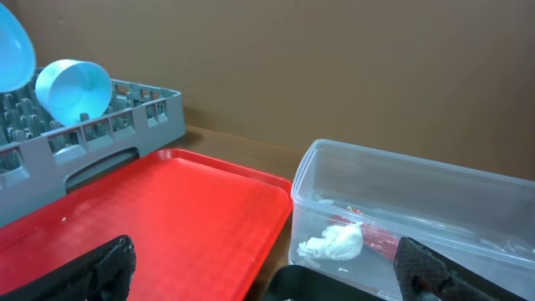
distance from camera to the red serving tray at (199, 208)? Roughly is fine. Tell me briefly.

40 cm from the camera.

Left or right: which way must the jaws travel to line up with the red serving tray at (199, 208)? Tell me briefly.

From what I can see, left.

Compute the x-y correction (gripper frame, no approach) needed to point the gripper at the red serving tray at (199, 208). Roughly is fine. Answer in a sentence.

Go 10 cm left and 17 cm down.

